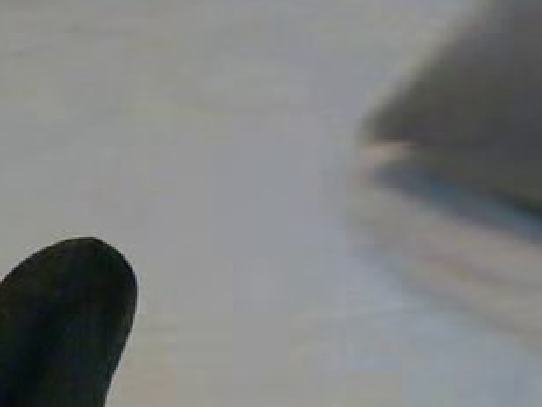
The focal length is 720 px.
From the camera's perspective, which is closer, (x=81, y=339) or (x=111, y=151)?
(x=81, y=339)

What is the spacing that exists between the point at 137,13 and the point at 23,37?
9.7 cm

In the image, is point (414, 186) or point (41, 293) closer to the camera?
point (41, 293)

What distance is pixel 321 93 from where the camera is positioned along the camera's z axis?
48.2cm

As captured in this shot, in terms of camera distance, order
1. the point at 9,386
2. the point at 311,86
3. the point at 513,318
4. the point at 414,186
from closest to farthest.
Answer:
the point at 9,386 → the point at 513,318 → the point at 414,186 → the point at 311,86

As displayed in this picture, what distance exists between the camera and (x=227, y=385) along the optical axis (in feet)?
0.989

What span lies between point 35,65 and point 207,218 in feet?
0.826

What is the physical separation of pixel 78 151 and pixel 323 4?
25.9 cm

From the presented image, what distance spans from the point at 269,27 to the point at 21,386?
533mm

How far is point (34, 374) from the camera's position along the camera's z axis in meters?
0.069

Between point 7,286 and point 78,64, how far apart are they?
49.3 cm

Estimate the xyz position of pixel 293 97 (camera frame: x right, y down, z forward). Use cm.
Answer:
(1.6, -7.2, 48.3)

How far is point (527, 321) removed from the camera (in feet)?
1.024

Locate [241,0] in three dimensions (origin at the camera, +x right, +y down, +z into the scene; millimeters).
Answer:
(-26, -175, 621)

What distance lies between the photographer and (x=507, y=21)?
1.118 feet

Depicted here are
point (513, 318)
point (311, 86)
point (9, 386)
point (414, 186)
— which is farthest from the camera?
point (311, 86)

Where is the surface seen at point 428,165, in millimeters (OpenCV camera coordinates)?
(91, -21, 406)

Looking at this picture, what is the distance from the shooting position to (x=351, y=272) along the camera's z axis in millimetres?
346

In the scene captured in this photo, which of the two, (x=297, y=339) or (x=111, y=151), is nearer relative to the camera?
(x=297, y=339)

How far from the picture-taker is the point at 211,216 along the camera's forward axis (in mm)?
389

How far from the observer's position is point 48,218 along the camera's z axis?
402 mm

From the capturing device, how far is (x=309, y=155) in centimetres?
42.7
